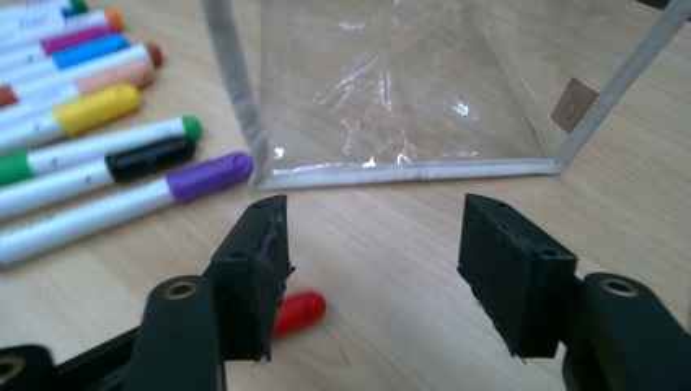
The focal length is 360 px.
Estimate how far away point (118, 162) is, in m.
0.193
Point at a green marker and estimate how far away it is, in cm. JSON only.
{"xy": [25, 165], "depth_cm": 18.7}
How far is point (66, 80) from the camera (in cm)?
22.1
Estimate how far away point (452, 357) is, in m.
0.170
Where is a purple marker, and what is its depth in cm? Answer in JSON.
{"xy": [35, 52], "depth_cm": 23.0}
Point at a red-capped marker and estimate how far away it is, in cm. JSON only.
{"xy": [303, 308], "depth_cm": 16.3}
